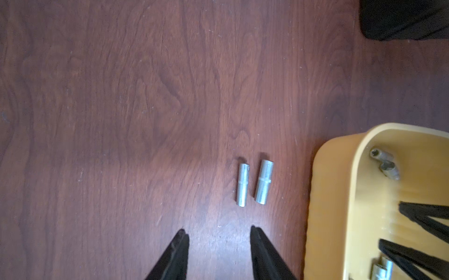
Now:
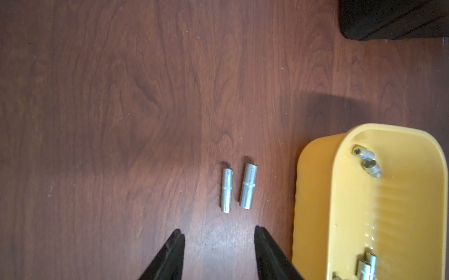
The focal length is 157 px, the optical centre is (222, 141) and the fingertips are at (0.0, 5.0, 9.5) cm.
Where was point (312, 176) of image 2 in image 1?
[329, 175]
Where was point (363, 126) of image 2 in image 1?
[384, 126]
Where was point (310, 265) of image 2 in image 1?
[325, 264]
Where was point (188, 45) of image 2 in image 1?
[209, 43]
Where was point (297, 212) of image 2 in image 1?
[311, 211]
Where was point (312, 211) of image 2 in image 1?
[328, 210]
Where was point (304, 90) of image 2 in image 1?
[322, 90]
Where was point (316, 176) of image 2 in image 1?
[334, 174]
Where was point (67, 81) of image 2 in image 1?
[98, 75]
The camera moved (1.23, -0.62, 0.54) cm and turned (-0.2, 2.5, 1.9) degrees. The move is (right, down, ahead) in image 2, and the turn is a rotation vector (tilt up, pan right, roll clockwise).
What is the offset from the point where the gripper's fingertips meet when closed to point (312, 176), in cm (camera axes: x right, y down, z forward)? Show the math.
In image 1: (329, 175)
Lens distortion: small
Corrected for the turn = (329, 175) rotated by (0.2, -2.5, -1.9) degrees = (320, 170)
Shift in x = 320 - 312 = 8 px, too small to triangulate
Estimated depth ≈ 17.3 cm
Right of the camera ≈ 9.9 cm
Down from the camera ≈ 3.6 cm
Offset = (right, down, depth) - fingertips = (9.9, 3.6, 17.3) - (0.0, 5.0, 9.5) = (9.9, -1.4, 7.8) cm
Between the fingers? no
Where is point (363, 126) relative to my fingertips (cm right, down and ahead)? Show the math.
In image 1: (384, 126)
Lens distortion: small
Corrected for the turn = (384, 126) rotated by (0.2, -2.5, -1.9) degrees = (370, 121)
Shift in x = 370 - 363 = 7 px, too small to triangulate
Estimated depth ≈ 15.3 cm
Right of the camera ≈ 13.9 cm
Down from the camera ≈ -1.4 cm
Offset = (right, down, depth) - fingertips = (13.9, -1.4, 15.3) - (0.0, 5.0, 9.5) = (13.9, -6.4, 5.8) cm
Between the fingers? no
